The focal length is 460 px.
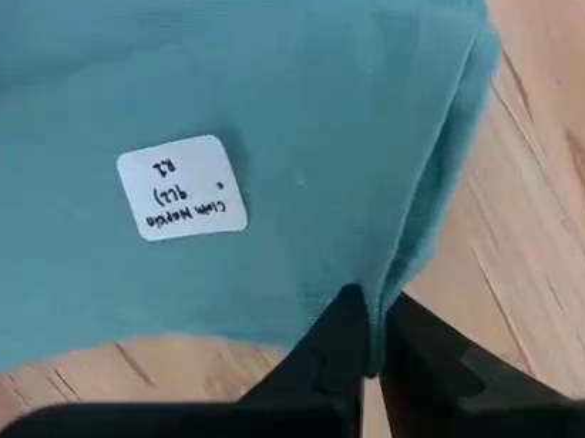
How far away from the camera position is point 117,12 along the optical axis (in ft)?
0.546

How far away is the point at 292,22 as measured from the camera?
16.4cm

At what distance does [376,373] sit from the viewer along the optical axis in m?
0.093

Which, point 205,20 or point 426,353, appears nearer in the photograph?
point 426,353

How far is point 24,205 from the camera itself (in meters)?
0.185

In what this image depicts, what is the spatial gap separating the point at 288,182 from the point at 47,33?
102 mm

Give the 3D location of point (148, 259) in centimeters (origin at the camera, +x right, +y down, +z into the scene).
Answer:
(-5.7, 1.6, 18.8)

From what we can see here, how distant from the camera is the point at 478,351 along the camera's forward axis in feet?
0.225

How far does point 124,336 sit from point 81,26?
0.122 meters

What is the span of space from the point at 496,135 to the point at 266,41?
9.7cm

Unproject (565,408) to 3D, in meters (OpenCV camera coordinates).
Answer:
(0.021, 0.015, 0.034)

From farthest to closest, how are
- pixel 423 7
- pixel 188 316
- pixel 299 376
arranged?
pixel 188 316, pixel 423 7, pixel 299 376

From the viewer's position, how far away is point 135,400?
205mm

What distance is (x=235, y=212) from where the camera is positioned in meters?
0.179

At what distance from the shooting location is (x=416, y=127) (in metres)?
0.164

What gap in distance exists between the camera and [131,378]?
203 mm

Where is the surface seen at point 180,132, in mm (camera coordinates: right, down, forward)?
(-42, -32, 175)

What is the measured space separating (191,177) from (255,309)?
5.9 cm

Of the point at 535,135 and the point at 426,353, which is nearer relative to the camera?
the point at 426,353

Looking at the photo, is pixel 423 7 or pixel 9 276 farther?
pixel 9 276

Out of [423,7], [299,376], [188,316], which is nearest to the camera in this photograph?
[299,376]

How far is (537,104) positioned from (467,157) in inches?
1.35

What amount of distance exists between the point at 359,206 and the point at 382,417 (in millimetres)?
101
